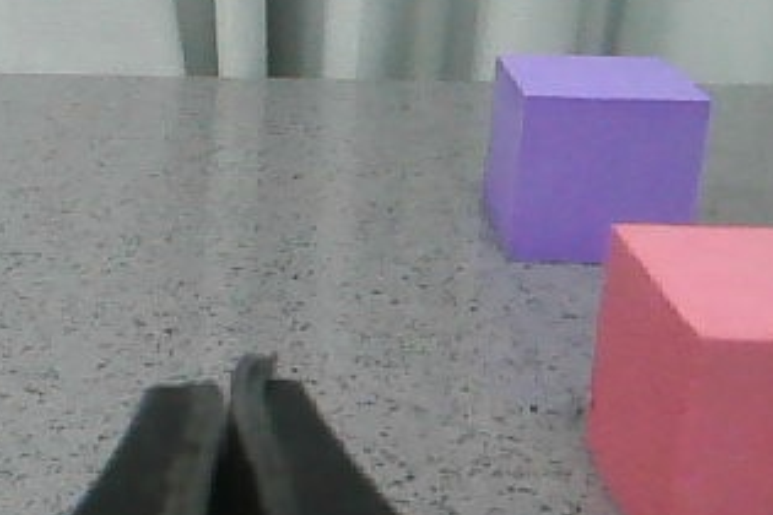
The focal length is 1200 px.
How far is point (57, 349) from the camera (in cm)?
35.2
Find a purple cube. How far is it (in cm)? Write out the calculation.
Position in the image: (597, 138)
Edge pixels: (490, 157), (701, 161)
Size in the image = √((701 - 490)² + (161 - 157)²) = 211 px
Physical size ≈ 7.2 cm
Depth = focal length · physical size / size in the image = 1200 · 7.2 / 211 = 40.9 cm
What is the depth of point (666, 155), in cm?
40.2
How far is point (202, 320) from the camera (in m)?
0.37
